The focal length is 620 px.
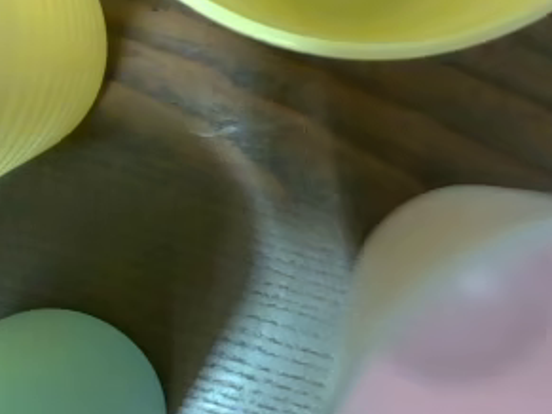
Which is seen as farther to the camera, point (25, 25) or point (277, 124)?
point (277, 124)

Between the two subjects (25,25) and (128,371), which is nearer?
(25,25)

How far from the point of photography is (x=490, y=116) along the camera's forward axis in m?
0.153

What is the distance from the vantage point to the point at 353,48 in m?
0.071

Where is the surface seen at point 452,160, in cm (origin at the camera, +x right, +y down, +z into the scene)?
(4.5, -1.2, 15.5)

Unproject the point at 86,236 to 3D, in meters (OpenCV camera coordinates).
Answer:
(-0.050, 0.008, 0.165)

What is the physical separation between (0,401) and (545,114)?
0.446 feet

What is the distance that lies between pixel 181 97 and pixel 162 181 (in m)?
0.022

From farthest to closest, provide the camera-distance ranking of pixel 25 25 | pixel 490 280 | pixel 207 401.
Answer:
pixel 207 401, pixel 490 280, pixel 25 25

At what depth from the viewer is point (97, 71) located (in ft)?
0.483

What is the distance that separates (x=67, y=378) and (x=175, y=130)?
0.215 ft

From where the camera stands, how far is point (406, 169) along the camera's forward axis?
15.7 cm

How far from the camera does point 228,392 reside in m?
0.170

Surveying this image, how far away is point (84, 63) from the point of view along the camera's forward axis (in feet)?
0.435

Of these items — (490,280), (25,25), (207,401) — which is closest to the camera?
(25,25)

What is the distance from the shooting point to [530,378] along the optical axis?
14.6 centimetres

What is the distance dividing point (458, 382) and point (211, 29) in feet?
0.351

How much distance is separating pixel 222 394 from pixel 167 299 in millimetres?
31

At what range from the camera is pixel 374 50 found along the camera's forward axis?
7.1cm

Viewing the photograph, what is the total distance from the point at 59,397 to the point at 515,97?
0.407ft

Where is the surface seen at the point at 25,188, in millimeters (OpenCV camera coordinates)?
(-65, -5, 163)

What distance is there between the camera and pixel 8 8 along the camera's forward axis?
0.085 metres
